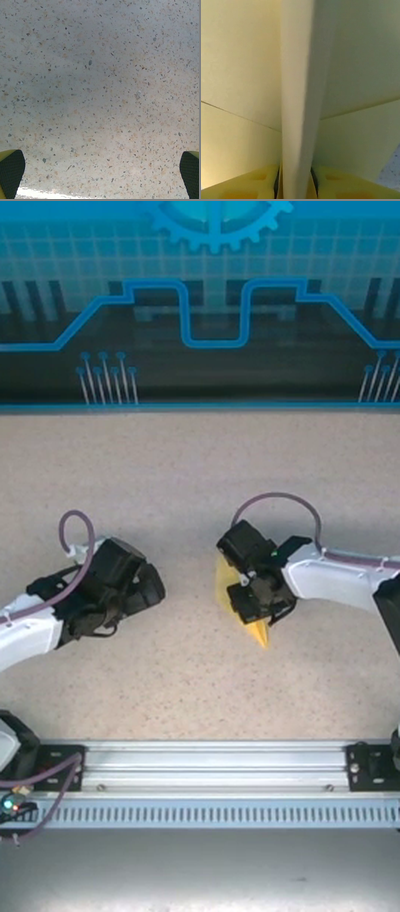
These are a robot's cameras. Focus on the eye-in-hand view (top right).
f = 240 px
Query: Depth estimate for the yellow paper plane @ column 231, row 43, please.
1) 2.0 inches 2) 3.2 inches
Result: 2) 3.2 inches
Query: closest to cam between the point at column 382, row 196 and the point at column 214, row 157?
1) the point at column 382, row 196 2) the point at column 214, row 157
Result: 1) the point at column 382, row 196
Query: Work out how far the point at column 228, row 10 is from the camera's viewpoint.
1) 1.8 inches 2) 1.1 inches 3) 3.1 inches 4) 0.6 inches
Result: 3) 3.1 inches
